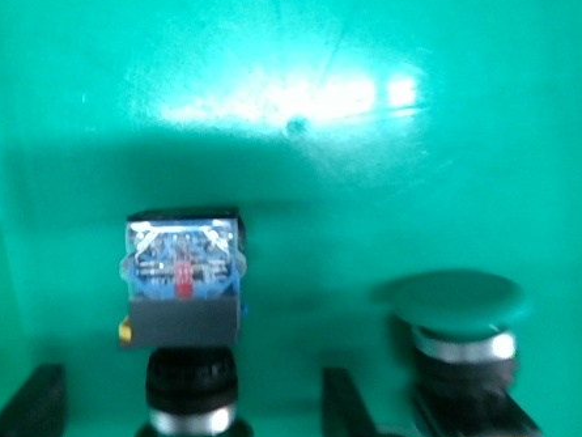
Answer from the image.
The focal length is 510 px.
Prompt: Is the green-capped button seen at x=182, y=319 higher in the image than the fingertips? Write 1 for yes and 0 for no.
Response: 1

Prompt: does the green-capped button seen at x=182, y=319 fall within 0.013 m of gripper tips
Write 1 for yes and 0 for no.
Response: 0

